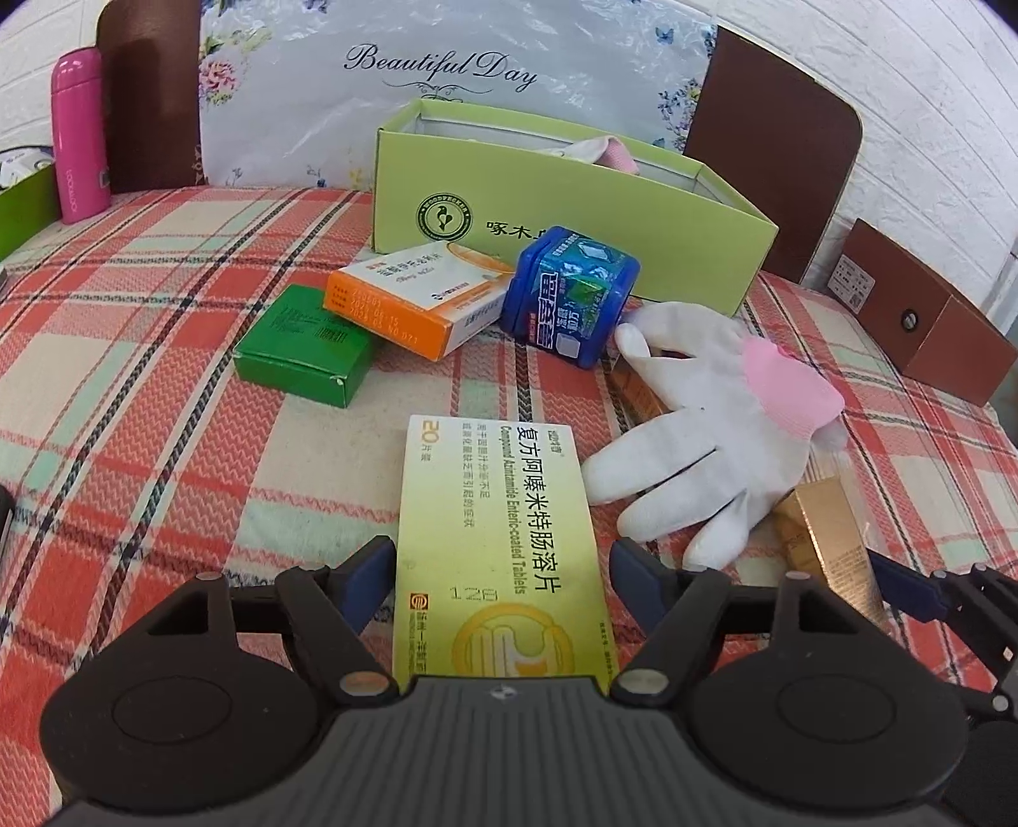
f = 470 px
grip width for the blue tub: 5.9 centimeters
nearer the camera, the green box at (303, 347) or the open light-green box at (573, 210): The green box
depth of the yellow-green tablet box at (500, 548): 14.1 centimeters
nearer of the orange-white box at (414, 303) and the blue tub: The orange-white box
